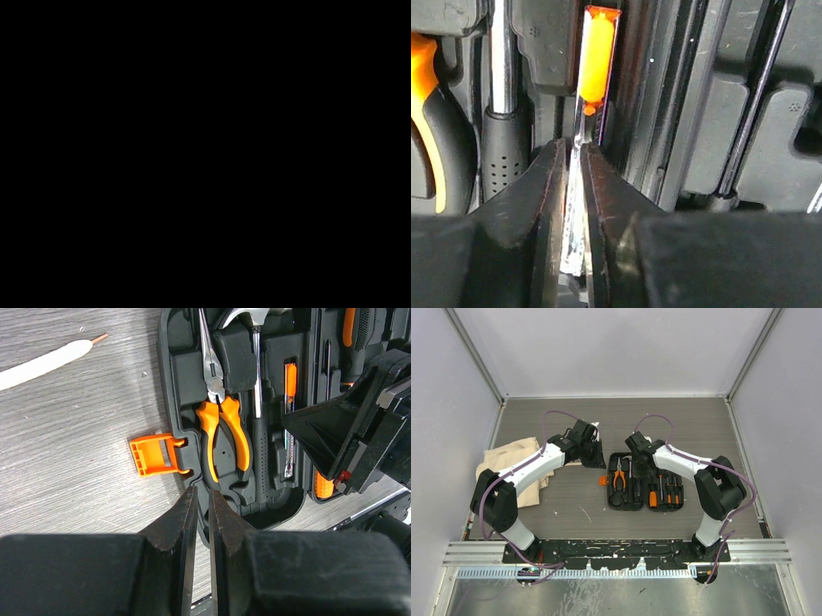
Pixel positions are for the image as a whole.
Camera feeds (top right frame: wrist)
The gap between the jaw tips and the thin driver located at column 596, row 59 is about 0.037 m.
